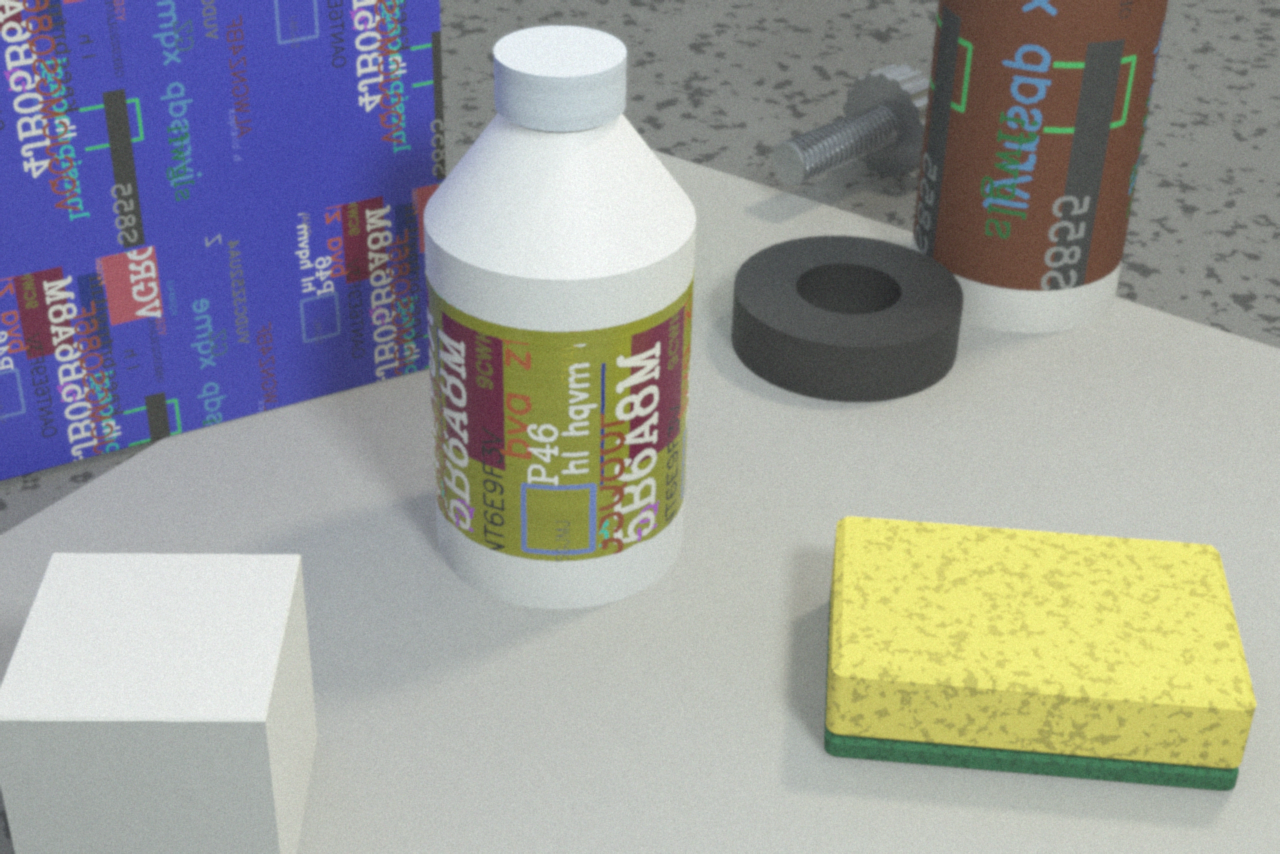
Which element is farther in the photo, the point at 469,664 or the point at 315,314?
the point at 315,314

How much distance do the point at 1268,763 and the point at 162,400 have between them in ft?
0.996

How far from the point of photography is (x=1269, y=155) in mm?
722

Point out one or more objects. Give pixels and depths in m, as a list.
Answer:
- bottle [559, 336]: 0.440 m
- sponge [1035, 654]: 0.431 m

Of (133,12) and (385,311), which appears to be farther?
(385,311)

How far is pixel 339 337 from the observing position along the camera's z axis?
1.824 feet

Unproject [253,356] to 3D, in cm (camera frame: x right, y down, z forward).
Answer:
(-10.9, -2.0, 54.5)

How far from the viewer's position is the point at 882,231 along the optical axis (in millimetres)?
660

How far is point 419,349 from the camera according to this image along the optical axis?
57.2cm

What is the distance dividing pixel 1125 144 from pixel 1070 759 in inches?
8.67

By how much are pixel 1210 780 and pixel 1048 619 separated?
0.163 feet

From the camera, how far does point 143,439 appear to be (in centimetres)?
54.0

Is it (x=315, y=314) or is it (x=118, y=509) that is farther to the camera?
(x=315, y=314)

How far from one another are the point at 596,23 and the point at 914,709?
459 millimetres

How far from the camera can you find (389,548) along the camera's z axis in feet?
1.651

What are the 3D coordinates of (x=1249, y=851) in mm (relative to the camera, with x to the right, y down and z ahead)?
(132, 92, 419)

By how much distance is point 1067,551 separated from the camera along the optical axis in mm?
464

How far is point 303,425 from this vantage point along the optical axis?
55.1 cm
